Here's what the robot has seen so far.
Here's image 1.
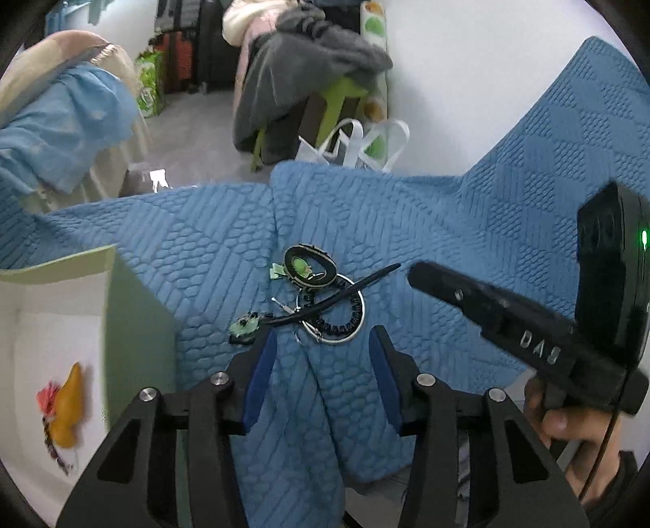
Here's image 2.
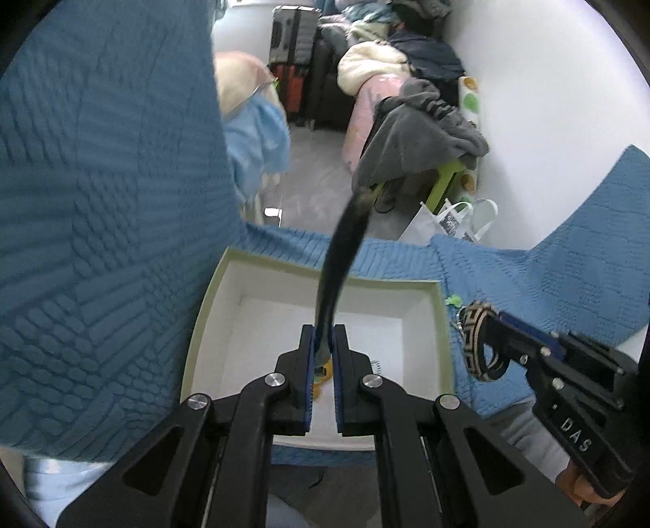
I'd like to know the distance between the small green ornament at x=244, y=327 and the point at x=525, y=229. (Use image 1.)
About 42.2 centimeters
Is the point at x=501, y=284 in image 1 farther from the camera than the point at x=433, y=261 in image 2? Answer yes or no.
No
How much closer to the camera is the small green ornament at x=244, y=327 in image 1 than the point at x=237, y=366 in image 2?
9.9 centimeters
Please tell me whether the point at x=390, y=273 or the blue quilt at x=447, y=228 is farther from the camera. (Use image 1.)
The blue quilt at x=447, y=228
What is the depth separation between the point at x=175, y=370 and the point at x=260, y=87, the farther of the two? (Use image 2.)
About 26.8 centimeters
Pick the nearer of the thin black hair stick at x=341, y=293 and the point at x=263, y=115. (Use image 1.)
The thin black hair stick at x=341, y=293
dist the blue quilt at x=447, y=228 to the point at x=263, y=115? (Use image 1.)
About 60.3 centimeters
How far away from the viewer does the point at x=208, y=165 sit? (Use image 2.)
About 22.9 centimeters
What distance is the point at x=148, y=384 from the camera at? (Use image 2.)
About 13.1 centimeters
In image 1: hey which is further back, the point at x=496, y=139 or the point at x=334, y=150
The point at x=334, y=150
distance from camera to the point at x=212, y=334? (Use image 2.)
About 23.1 centimeters
